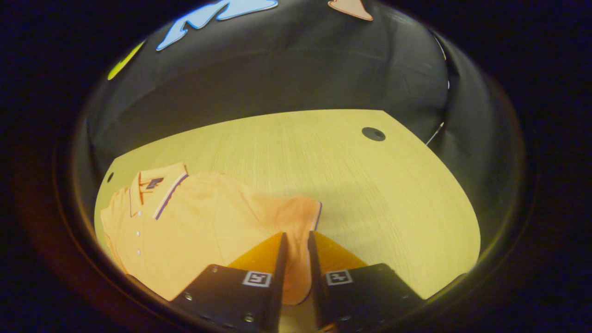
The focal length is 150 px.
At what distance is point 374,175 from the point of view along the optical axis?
18.6cm

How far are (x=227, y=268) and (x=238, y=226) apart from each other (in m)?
0.085

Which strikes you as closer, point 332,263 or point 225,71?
point 332,263

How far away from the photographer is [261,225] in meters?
0.147

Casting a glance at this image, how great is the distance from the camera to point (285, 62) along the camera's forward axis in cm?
25.5

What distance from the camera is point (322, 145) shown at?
9.27 inches

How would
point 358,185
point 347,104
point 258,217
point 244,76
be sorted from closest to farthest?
1. point 258,217
2. point 358,185
3. point 244,76
4. point 347,104

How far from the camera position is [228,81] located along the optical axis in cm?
26.3

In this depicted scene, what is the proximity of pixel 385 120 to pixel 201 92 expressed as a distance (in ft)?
1.564

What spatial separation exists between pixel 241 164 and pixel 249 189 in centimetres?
5.5

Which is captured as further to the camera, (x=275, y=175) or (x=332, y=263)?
(x=275, y=175)

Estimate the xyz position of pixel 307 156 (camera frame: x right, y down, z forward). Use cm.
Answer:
(1.6, -2.3, 21.7)

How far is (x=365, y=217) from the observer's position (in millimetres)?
143

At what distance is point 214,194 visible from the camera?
17.7 cm

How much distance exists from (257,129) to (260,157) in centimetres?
10.1

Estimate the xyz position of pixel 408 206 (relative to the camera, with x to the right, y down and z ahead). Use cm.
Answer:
(14.4, 5.2, 14.4)

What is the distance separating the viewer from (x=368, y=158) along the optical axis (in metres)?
0.210

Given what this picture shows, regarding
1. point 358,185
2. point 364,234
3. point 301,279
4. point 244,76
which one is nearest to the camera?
point 301,279

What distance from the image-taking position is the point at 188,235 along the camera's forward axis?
0.132 metres

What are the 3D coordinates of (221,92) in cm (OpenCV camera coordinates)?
(-18.2, -21.5, 28.1)

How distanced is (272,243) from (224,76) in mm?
380

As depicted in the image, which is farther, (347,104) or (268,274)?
(347,104)

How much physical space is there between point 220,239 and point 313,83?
400 millimetres
